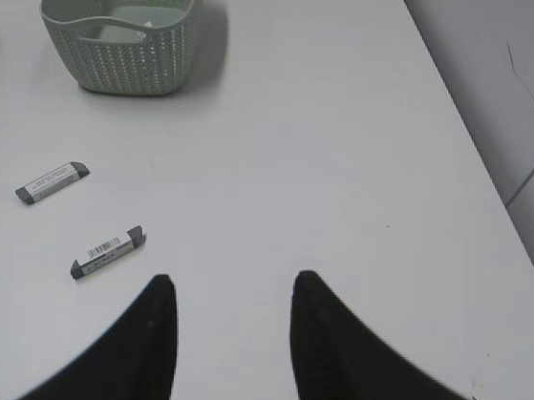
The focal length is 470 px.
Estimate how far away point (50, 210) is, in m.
0.414
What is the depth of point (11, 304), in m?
0.361
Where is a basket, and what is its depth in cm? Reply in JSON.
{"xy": [119, 43], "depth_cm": 44.1}
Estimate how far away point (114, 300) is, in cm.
36.4
